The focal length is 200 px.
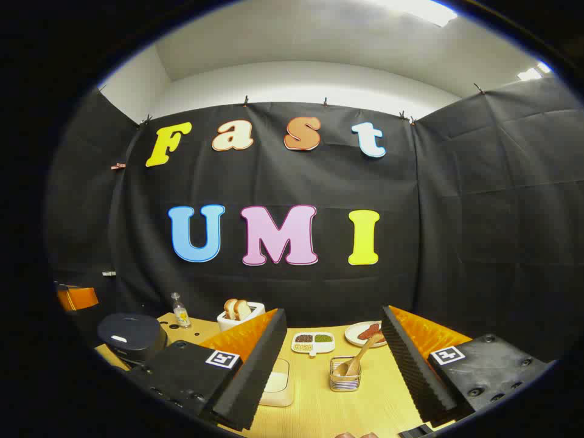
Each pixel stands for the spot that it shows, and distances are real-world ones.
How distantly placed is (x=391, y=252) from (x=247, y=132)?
114.0 centimetres

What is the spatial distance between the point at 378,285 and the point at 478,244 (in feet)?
1.986

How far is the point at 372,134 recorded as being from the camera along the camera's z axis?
1.090 meters

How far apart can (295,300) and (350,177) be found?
0.793 metres

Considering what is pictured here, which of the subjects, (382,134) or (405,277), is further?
(382,134)

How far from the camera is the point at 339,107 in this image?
110.3 cm

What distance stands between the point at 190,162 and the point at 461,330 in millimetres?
1818

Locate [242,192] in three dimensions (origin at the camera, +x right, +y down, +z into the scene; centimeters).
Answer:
(-25.8, -15.2, 97.2)

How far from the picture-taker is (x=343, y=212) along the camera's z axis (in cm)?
98.7

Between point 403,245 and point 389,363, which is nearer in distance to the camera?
point 389,363

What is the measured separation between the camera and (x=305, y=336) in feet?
2.175

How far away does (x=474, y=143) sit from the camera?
26.31 inches

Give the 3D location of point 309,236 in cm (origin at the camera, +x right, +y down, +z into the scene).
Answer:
(8.7, 9.7, 95.4)

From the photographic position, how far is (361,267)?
944 mm

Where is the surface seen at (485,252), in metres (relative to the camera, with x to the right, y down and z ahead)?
(0.900, 0.181, 0.564)

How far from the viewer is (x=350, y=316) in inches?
35.30

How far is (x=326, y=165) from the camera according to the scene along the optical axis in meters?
1.022

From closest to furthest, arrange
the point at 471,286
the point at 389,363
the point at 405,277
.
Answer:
the point at 389,363
the point at 471,286
the point at 405,277

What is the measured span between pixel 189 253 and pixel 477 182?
157.8 cm

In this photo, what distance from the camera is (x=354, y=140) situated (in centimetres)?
106.6

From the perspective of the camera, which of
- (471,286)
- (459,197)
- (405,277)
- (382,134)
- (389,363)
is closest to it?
(389,363)

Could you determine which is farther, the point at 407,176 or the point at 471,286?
the point at 407,176

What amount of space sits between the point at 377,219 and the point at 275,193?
0.570 m
